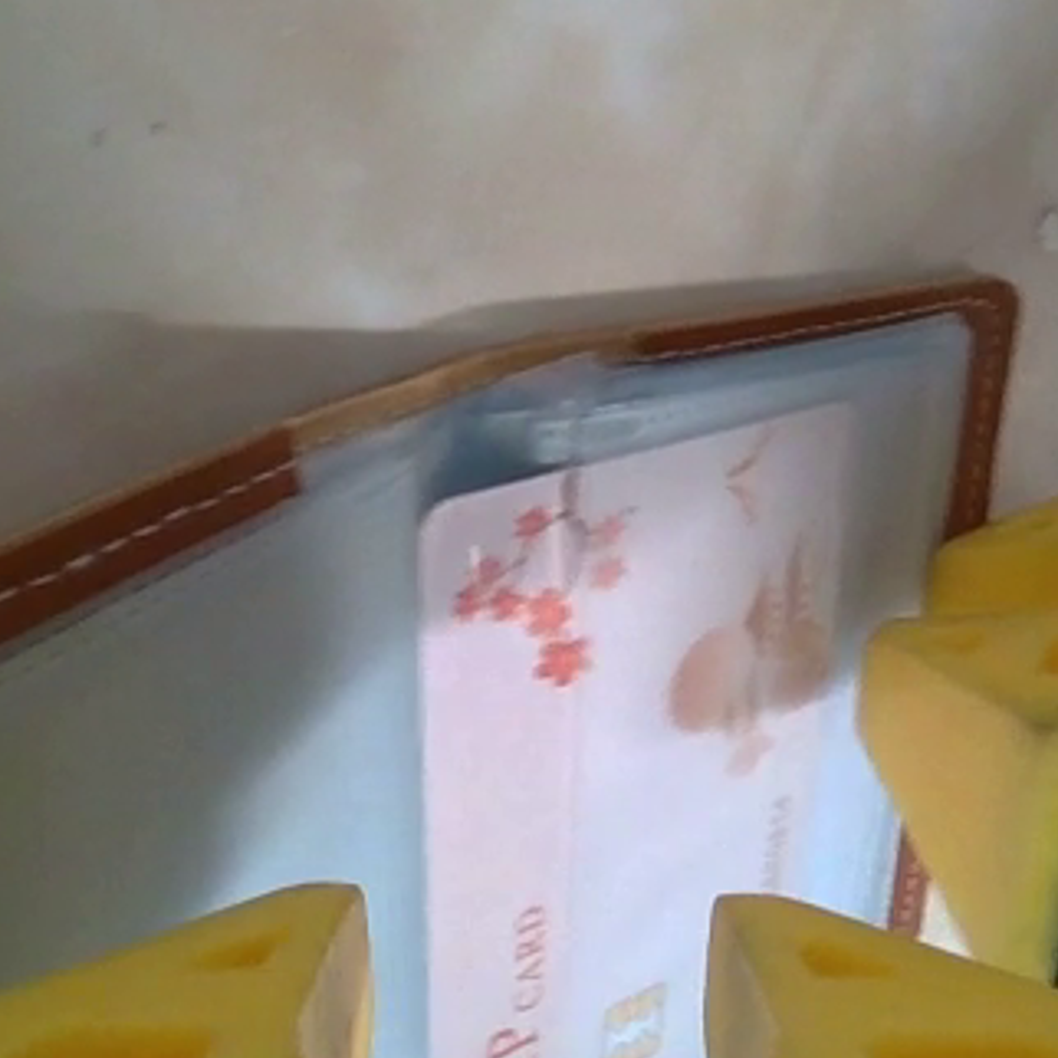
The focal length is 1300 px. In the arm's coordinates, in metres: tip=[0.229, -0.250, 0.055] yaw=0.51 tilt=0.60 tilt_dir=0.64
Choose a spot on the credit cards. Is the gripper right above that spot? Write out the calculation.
Credit cards: at (652, 671)
Spot straight below the gripper: (349, 749)
Error right in the image ≈ 0.034 m
Error up in the image ≈ -0.002 m
Image right, in the arm's axes = (cos(yaw), sin(yaw)) = (cos(0.51), sin(0.51)) = (0.873, 0.488)
Image up, in the arm's axes = (-sin(yaw), cos(yaw)) = (-0.488, 0.873)
Move = error right × image right + error up × image up = 0.034 × (0.873, 0.488) + (-0.002) × (-0.488, 0.873) = (0.031, 0.015) m
New position = tip + move = (0.229, -0.250) + (0.031, 0.015) = (0.260, -0.235) m
Distance to move = √(0.031² + 0.015²) = 0.034 m
Lined up (within 0.02 m)? 0.034 ≥ 0.02, so no
